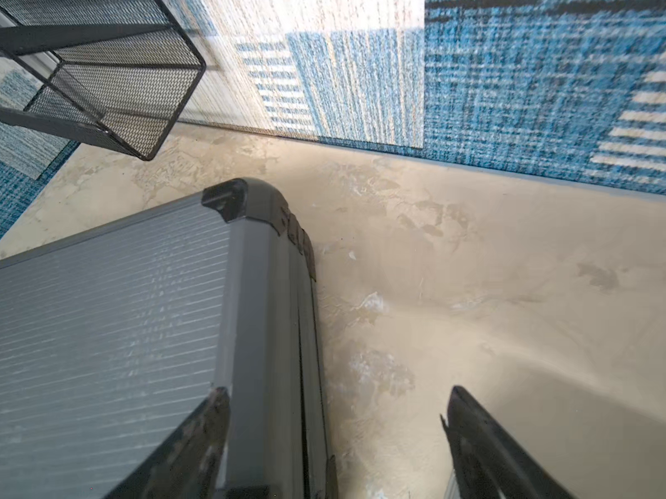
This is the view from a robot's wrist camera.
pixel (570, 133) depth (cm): 22
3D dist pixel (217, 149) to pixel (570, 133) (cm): 39
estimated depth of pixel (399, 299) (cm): 23
